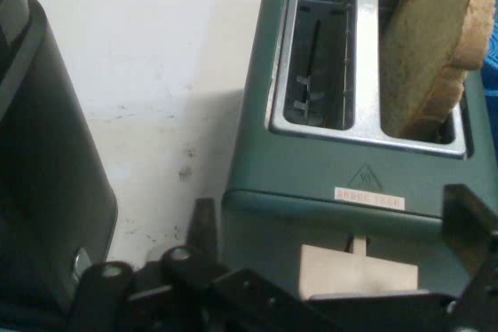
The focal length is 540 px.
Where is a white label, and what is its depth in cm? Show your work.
Pixel: (368, 196)
Edge pixels: (334, 192), (404, 204)
Size in pixels = √((404 - 334)² + (204 - 192)²) = 71 px
True size ≈ 3.0 cm
Depth = focal length · true size / size in pixels = 540 · 3.0 / 71 = 22.8 cm
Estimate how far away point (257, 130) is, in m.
0.26
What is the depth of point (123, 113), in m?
0.47
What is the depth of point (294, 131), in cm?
26.0
